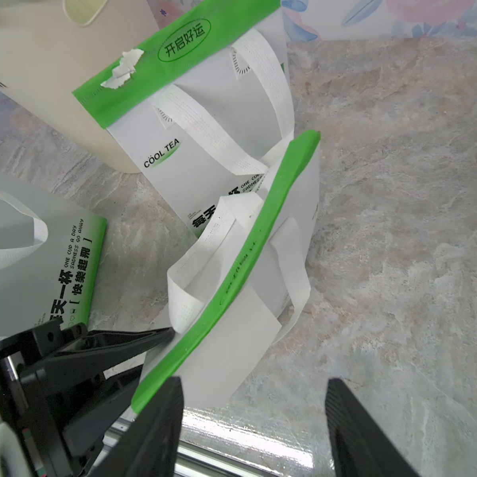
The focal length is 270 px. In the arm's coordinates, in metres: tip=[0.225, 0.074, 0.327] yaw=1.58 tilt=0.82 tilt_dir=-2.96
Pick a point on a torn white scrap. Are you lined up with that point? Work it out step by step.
Torn white scrap: at (121, 72)
Where the gripper would land if lowered straight down: (298, 352)
Offset right in the picture ≈ -0.121 m
Offset up in the picture ≈ 0.203 m
Picture right, in the arm's axes = (cos(yaw), sin(yaw)) = (cos(1.58), sin(1.58)) = (-0.009, 1.000)
Picture up, in the arm's axes = (-sin(yaw), cos(yaw)) = (-1.000, -0.009)
Move = offset right × picture right + offset up × picture up = -0.121 × (-0.009, 1.000) + 0.203 × (-1.000, -0.009) = (-0.202, -0.123) m
New position = tip + move = (0.225, 0.074) + (-0.202, -0.123) = (0.023, -0.049) m
Length of the move = √((-0.202)² + (-0.123)²) = 0.237 m
Lined up (within 0.02 m)? 0.237 ≥ 0.02, so no
